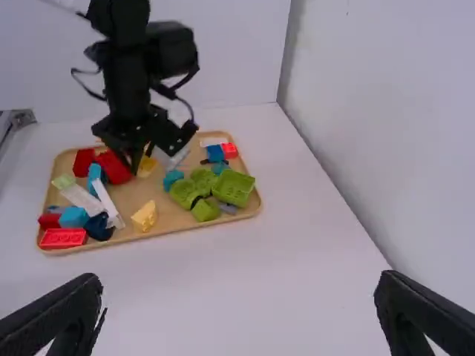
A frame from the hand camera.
Does the tray near x=165, y=230 lie left or right of the jaws?
A: left
B: right
A

Does the TCP fall short of the tray near x=165, y=230 after 20 cm along its heading?
A: No
B: Yes
B

